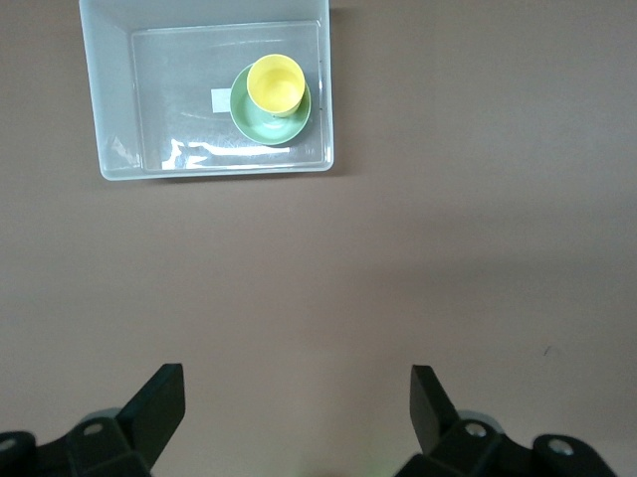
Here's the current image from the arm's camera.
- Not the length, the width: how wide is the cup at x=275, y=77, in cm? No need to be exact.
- approx. 8 cm
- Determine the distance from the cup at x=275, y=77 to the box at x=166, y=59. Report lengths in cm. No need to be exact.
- approx. 19 cm
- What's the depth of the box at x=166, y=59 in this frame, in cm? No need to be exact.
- approx. 59 cm
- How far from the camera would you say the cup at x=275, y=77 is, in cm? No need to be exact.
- approx. 53 cm
